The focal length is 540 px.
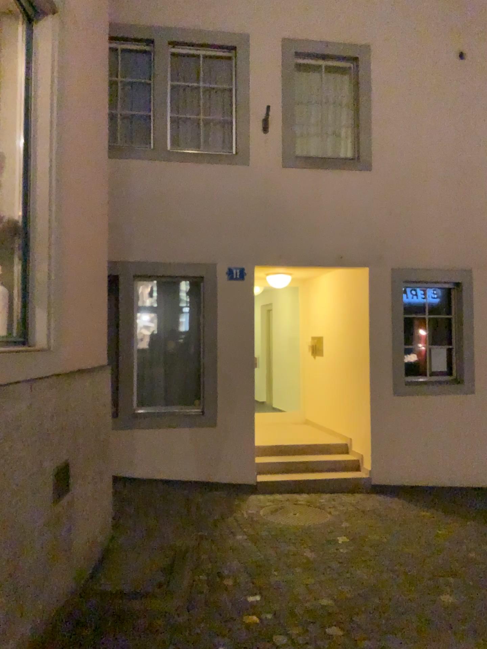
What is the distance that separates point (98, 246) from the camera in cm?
435

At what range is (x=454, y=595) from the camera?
352cm

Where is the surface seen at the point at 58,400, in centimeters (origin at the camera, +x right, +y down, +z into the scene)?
(-108, 49, 317)

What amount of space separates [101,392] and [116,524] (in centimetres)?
118

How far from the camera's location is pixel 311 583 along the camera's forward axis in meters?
3.62

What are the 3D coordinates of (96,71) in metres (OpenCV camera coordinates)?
(-1.11, -1.87, 4.12)

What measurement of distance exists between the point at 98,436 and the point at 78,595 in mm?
1210

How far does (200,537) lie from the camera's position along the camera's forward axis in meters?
4.47

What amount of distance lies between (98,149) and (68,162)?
75 centimetres

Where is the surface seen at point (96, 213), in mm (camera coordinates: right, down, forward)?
(-1152, -824, 4281)

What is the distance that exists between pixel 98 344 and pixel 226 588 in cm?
201

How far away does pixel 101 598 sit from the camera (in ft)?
11.0

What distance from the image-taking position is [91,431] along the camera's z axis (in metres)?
3.99

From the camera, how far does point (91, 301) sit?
4.10m

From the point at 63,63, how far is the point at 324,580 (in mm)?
3796

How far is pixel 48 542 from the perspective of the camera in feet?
9.59

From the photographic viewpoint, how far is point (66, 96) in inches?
142
